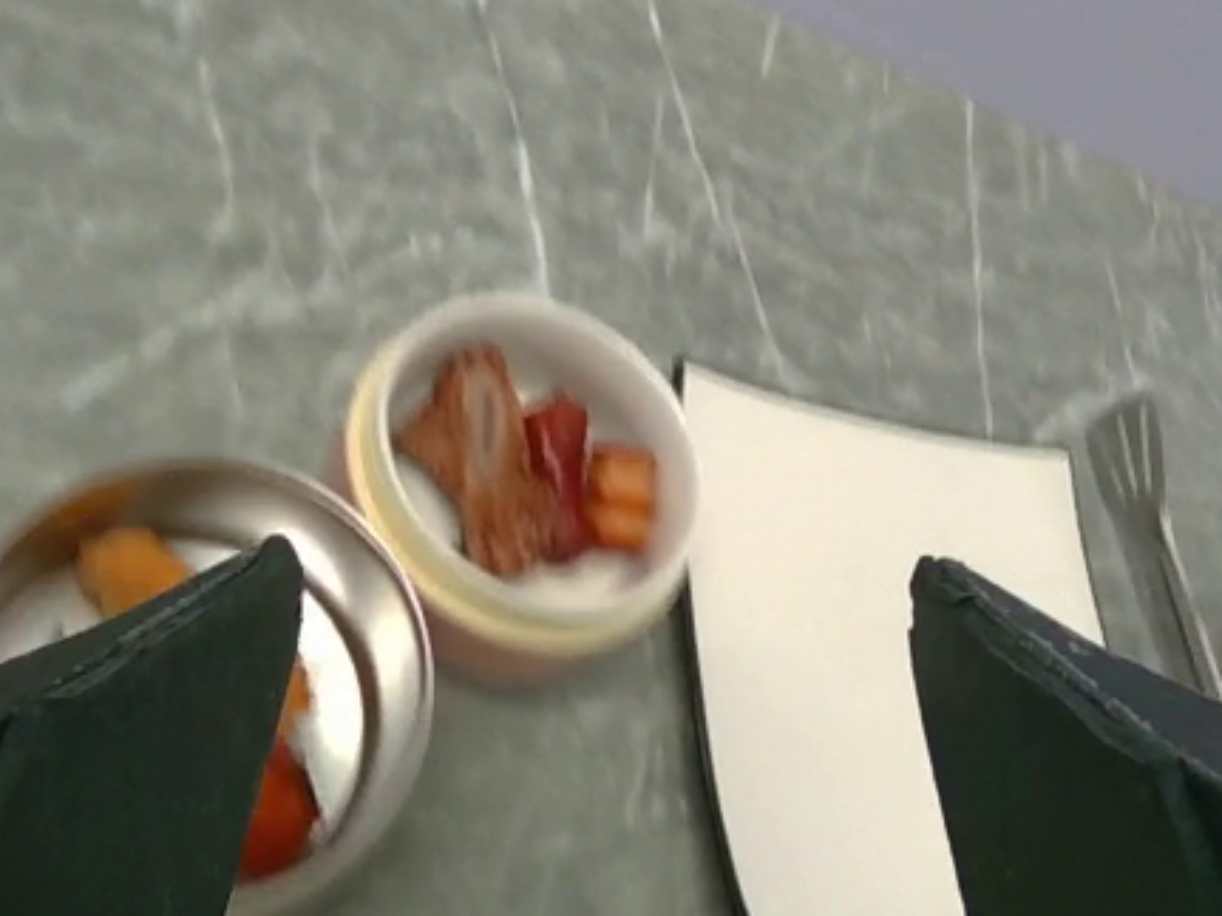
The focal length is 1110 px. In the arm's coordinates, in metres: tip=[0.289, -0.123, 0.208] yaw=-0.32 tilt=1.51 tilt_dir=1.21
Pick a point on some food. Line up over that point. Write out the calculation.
Food: at (540, 500)
Going straight down, the gripper lands at: (300, 841)
Error right in the picture ≈ 0.050 m
Error up in the picture ≈ 0.105 m
Picture right, in the arm's axes = (cos(yaw), sin(yaw)) = (cos(-0.32), sin(-0.32)) = (0.949, -0.315)
Picture up, in the arm's axes = (-sin(yaw), cos(yaw)) = (0.315, 0.949)
Move = error right * picture right + error up * picture up = 0.050 * (0.949, -0.315) + 0.105 * (0.315, 0.949) = (0.081, 0.084) m
New position = tip + move = (0.289, -0.123) + (0.081, 0.084) = (0.370, -0.039) m
Length of the move = sqrt(0.081^2 + 0.084^2) = 0.117 m
Lined up to begin with (within 0.02 m)? 0.117 >= 0.02, so no
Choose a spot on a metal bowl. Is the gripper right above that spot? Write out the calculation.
Metal bowl: at (15, 599)
Going straight down, the gripper lands at: (300, 841)
Error right in the picture ≈ -0.075 m
Error up in the picture ≈ 0.052 m
Picture right, in the arm's axes = (cos(yaw), sin(yaw)) = (cos(-0.32), sin(-0.32)) = (0.949, -0.315)
Picture up, in the arm's axes = (-sin(yaw), cos(yaw)) = (0.315, 0.949)
Move = error right * picture right + error up * picture up = -0.075 * (0.949, -0.315) + 0.052 * (0.315, 0.949) = (-0.055, 0.073) m
New position = tip + move = (0.289, -0.123) + (-0.055, 0.073) = (0.234, -0.050) m
Length of the move = sqrt((-0.055)^2 + 0.073^2) = 0.091 m
Lined up (within 0.02 m)? 0.091 >= 0.02, so no
